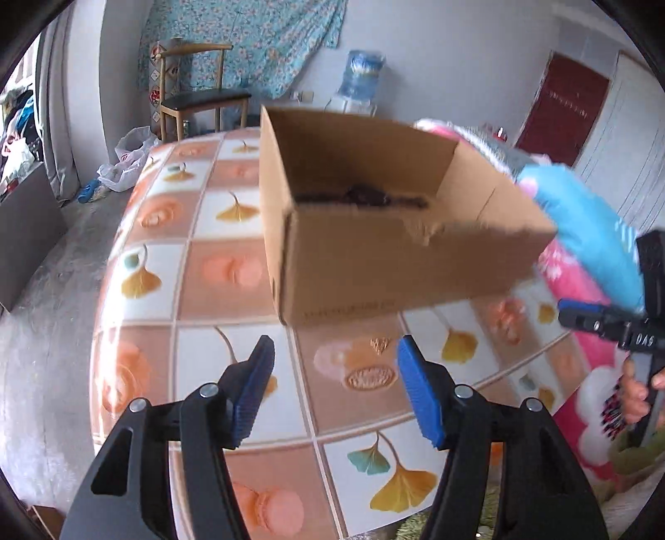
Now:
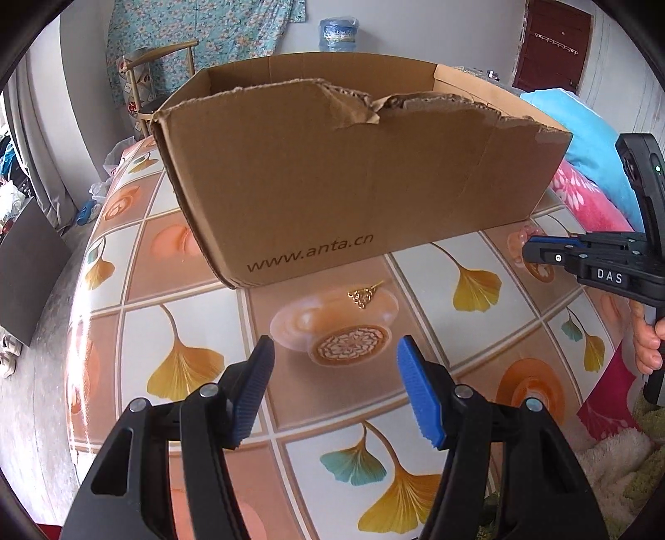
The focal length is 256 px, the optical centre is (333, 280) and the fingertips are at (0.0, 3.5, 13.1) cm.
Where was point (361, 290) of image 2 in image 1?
[380, 339]
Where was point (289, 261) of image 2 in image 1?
[334, 313]
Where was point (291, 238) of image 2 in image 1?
[343, 300]
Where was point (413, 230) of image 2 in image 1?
[422, 298]
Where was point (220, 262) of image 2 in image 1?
[287, 309]
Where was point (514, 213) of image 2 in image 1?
[498, 285]
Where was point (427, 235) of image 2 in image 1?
[430, 301]
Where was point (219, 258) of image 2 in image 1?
[288, 307]
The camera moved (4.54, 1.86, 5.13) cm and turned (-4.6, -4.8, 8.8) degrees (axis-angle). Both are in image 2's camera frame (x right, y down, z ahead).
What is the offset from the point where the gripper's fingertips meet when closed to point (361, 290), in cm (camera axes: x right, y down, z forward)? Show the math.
Same point in image 1: (380, 339)
Lens distortion: small
Corrected for the turn = (380, 339) rotated by (4.6, 4.8, -8.8) degrees = (409, 309)
Parallax in x = 409 - 361 = 48 px
Pixels from centre = 409 - 333 = 76 px
Depth = (focal length * move right - pixels from centre * move ahead) / parallax = (256 * 4.54 - 76 * 5.13) / 48 = (1162.24 - 389.88) / 48 = 772.36 / 48 = 16.1 cm
Right of the camera = (x - centre x) * depth / focal length = (361 - 333) * 16.1 / 256 = 1.8 cm
Down from the camera = (y - centre y) * depth / focal length = (290 - 280) * 16.1 / 256 = 0.6 cm
From the fingertips = (right, down, depth) - fingertips = (1.8, 0.6, 16.1) - (0.0, 3.5, 13.1) = (1.8, -2.9, 3.0) cm
Between the fingers? no
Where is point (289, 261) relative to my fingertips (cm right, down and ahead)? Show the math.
Same point in image 1: (334, 313)
Lens distortion: small
Corrected for the turn = (334, 313) rotated by (4.6, 4.8, -8.8) degrees = (359, 290)
Parallax in x = 359 - 289 = 70 px
Pixels from centre = 359 - 333 = 26 px
Depth = (focal length * move right - pixels from centre * move ahead) / parallax = (256 * 4.54 - 26 * 5.13) / 70 = (1162.24 - 133.38) / 70 = 1028.86 / 70 = 14.7 cm
Right of the camera = (x - centre x) * depth / focal length = (289 - 333) * 14.7 / 256 = -2.5 cm
Down from the camera = (y - centre y) * depth / focal length = (261 - 280) * 14.7 / 256 = -1.1 cm
From the fingertips = (right, down, depth) - fingertips = (-2.5, -1.1, 14.7) - (0.0, 3.5, 13.1) = (-2.5, -4.6, 1.6) cm
Between the fingers? no
